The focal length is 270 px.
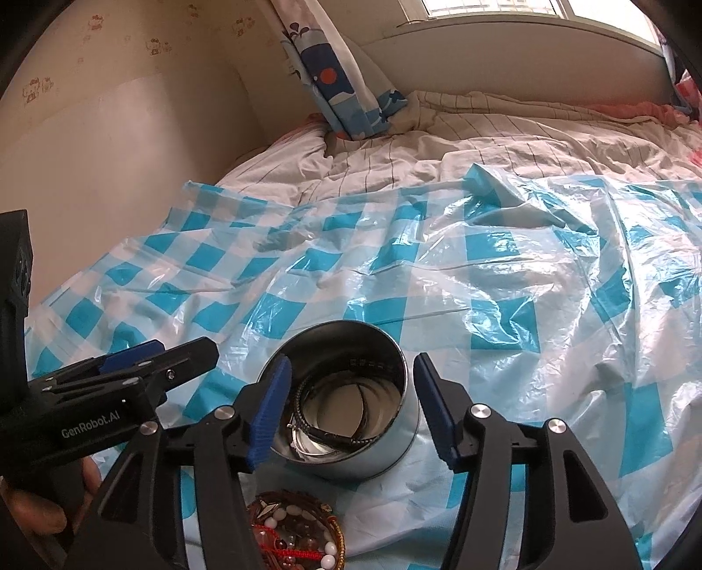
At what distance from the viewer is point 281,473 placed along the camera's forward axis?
0.500 ft

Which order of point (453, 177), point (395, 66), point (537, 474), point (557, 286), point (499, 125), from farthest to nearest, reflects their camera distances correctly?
point (395, 66) > point (499, 125) > point (453, 177) > point (557, 286) > point (537, 474)

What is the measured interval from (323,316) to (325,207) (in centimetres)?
28.8

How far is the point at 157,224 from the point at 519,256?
2.870 feet

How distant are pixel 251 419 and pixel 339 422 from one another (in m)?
0.105

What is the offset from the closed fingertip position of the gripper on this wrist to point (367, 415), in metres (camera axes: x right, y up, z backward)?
(0.009, -0.043, -0.035)

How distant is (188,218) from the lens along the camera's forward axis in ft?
1.608

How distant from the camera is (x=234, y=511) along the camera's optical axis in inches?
1.54

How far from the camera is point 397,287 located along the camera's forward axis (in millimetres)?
252

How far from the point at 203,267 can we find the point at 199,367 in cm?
33.5

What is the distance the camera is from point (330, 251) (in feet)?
1.209

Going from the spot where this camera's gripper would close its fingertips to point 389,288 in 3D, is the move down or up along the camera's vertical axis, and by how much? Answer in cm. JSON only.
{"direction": "up", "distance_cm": 4.2}

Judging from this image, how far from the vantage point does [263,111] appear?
945mm

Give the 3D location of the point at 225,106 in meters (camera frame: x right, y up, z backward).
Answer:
(-0.522, 0.770, -0.817)

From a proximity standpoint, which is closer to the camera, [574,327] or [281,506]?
[281,506]

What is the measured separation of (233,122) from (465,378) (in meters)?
1.177

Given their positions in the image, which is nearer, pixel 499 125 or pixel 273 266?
pixel 273 266

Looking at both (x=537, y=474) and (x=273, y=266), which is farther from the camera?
(x=273, y=266)

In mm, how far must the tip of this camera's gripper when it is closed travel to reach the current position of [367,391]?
59

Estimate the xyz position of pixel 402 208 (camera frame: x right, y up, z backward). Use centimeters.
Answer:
(7.8, 13.2, -39.7)

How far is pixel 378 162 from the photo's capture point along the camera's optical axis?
0.592 m

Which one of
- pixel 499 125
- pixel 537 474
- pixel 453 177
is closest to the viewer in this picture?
pixel 537 474

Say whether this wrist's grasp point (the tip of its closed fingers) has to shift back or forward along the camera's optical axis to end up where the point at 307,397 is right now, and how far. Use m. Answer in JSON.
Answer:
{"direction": "forward", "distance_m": 0.050}

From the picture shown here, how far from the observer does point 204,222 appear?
49.2 cm

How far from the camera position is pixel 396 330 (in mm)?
216

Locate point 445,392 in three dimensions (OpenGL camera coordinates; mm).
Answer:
(33, -35, -89)

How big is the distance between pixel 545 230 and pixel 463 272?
0.127m
